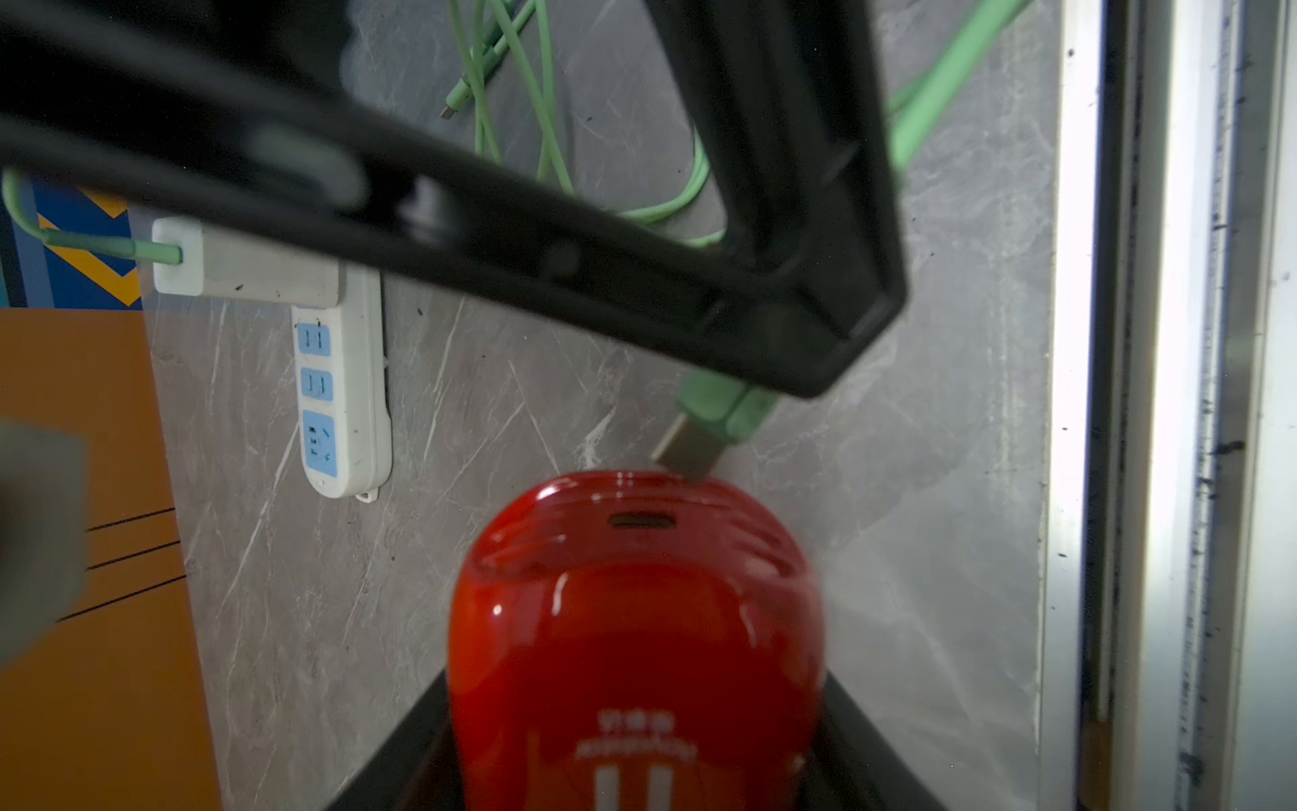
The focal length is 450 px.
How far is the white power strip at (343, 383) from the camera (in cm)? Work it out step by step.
Actual size ~ 5.0 cm
Opposite edges: (298, 387), (383, 380)
Size in the image = sqrt((383 - 298)**2 + (387 - 380)**2) = 85 px
Depth = focal length * actual size / size in the image = 450 * 5.0 / 85 = 26.5 cm
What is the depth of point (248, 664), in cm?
42.8
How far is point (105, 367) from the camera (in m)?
0.457
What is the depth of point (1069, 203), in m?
0.124
